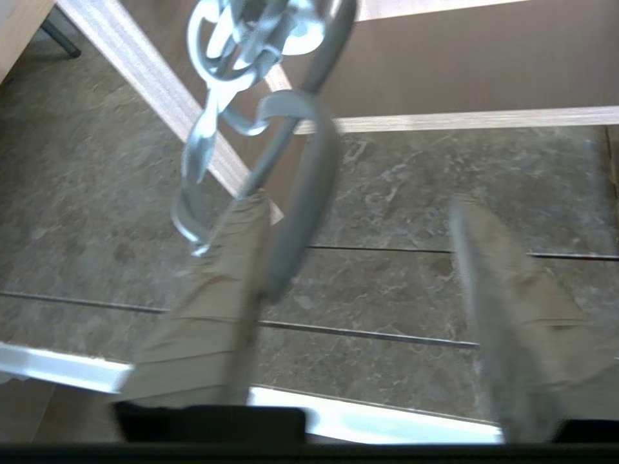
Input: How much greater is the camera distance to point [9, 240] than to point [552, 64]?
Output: 30.8 cm
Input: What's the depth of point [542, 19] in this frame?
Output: 33.4 cm
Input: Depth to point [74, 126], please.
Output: 70.5 cm
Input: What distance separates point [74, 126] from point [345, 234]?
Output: 53.2 cm
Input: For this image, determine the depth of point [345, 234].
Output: 44.0 cm
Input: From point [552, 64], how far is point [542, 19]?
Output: 5.3 cm
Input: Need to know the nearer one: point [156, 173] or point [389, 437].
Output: point [389, 437]
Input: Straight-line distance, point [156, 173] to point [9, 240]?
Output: 24.3 cm
